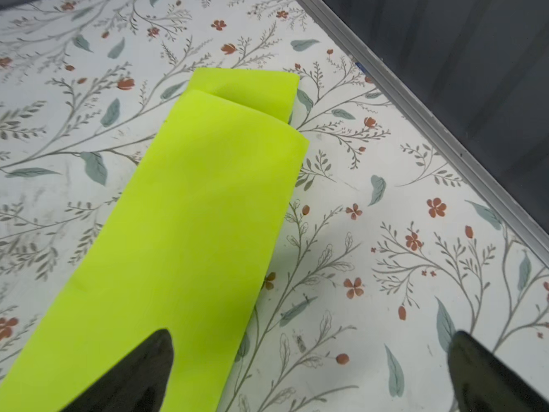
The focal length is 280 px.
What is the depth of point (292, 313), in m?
0.192
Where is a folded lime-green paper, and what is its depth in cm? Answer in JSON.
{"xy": [193, 223], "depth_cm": 19.5}
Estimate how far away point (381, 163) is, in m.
0.253
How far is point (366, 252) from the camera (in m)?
0.215
